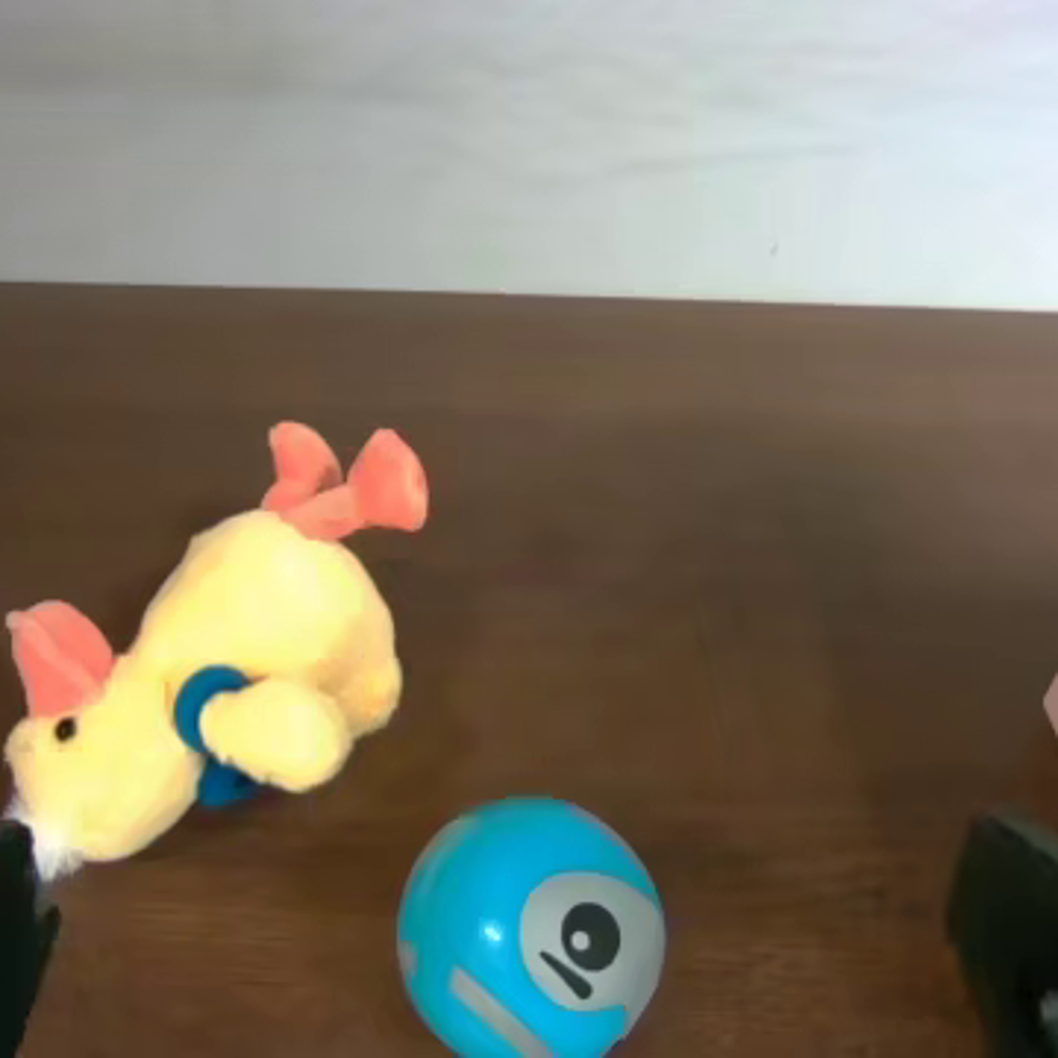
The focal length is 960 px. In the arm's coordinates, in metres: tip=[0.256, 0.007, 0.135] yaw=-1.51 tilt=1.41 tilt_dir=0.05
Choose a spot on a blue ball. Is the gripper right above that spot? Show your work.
Blue ball: at (530, 927)
Where the gripper would land: below the picture
Gap right in the picture ≈ 0.006 m
Gap up in the picture ≈ 0.050 m
Picture right, in the arm's axes = (cos(yaw), sin(yaw)) = (cos(-1.51), sin(-1.51)) = (0.061, -0.998)
Picture up, in the arm's axes = (-sin(yaw), cos(yaw)) = (0.998, 0.061)
Move = gap right × picture right + gap up × picture up = 0.006 × (0.061, -0.998) + 0.050 × (0.998, 0.061) = (0.050, -0.003) m
Target = tip + move = (0.256, 0.007) + (0.050, -0.003) = (0.306, 0.004) m
Distance to move = √(0.050² + (-0.003)²) = 0.050 m
Lined up (within 0.02 m)? 0.050 ≥ 0.02, so no
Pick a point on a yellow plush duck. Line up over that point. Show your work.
Yellow plush duck: at (201, 692)
Where the gripper would land: below the picture
Gap right in the picture ≈ -0.077 m
Gap up in the picture ≈ 0.120 m
Picture right, in the arm's axes = (cos(yaw), sin(yaw)) = (cos(-1.51), sin(-1.51)) = (0.061, -0.998)
Picture up, in the arm's axes = (-sin(yaw), cos(yaw)) = (0.998, 0.061)
Move = gap right × picture right + gap up × picture up = -0.077 × (0.061, -0.998) + 0.120 × (0.998, 0.061) = (0.115, 0.084) m
Target = tip + move = (0.256, 0.007) + (0.115, 0.084) = (0.371, 0.091) m
Distance to move = √(0.115² + 0.084²) = 0.142 m
Lined up before moving (within 0.02 m)? 0.142 ≥ 0.02, so no
